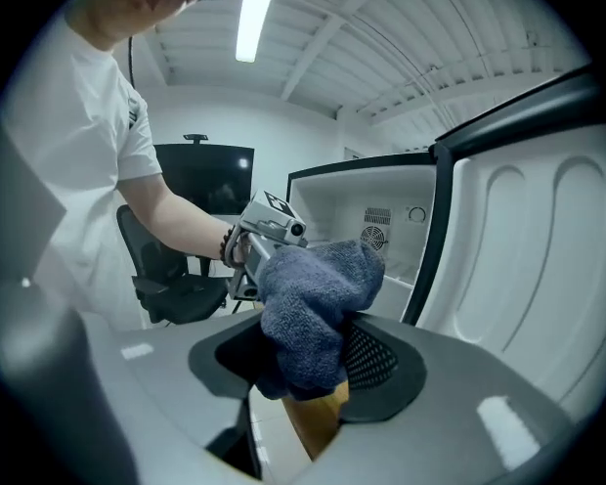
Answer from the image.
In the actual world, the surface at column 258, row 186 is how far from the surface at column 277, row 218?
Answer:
6.0 ft
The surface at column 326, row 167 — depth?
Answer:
1.0 ft
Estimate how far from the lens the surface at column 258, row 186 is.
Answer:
5.9 ft
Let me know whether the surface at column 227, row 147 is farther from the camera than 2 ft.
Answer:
Yes
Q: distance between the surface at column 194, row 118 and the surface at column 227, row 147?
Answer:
2.7 ft
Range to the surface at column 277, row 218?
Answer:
0.6 ft
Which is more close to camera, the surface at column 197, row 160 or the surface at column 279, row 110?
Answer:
The surface at column 197, row 160
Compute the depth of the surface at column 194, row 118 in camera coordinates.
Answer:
4.2 ft
